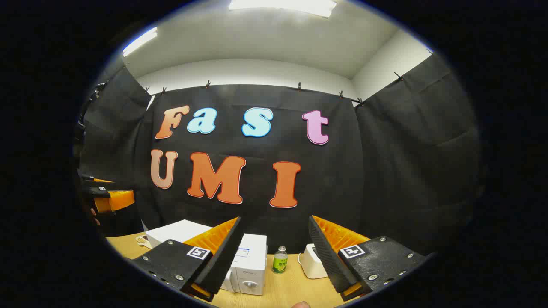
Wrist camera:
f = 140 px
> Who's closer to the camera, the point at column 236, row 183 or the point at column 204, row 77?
The point at column 236, row 183.
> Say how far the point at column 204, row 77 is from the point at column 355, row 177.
191.3 centimeters.
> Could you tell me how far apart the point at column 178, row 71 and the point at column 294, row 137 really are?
195.7 centimeters.
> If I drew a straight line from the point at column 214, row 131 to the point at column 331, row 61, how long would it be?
181.5 centimeters.
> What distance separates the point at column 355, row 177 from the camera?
75.9 centimeters.
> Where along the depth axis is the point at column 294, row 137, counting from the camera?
79.3 centimeters.
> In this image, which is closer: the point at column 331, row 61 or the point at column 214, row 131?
The point at column 214, row 131.
